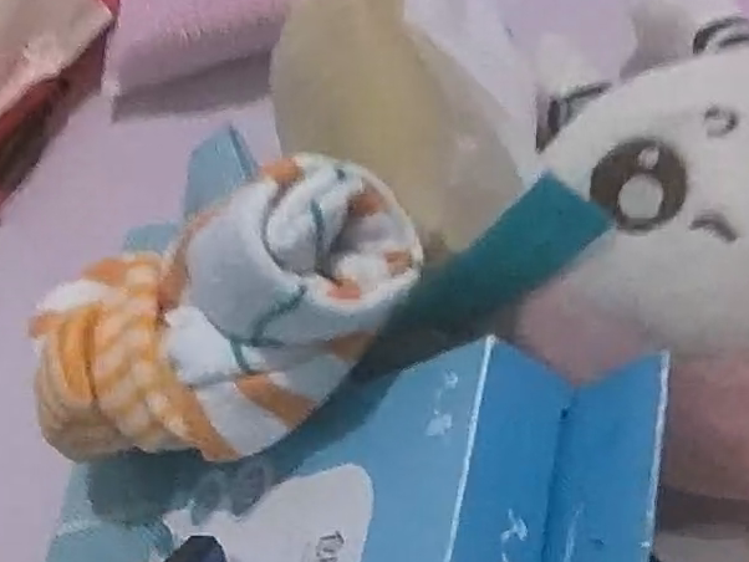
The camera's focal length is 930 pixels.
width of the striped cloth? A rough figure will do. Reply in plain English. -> The striped cloth has a width of 41 millimeters.
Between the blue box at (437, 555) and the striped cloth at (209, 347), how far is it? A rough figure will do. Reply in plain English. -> Taking depth into account, the striped cloth at (209, 347) and the blue box at (437, 555) are 59 millimeters apart.
